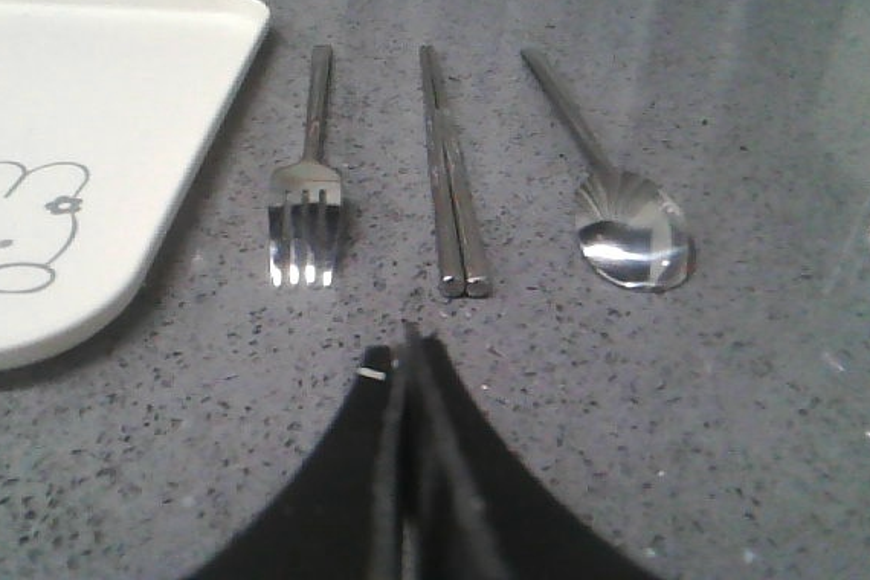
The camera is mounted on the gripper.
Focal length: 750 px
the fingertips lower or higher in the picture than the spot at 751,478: Higher
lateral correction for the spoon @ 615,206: Right
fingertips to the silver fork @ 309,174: 13.8 cm
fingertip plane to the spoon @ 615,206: 14.4 cm
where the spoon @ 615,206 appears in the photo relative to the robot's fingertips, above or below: Above
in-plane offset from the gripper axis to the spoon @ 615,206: Right 7.2 cm, then down 2.4 cm
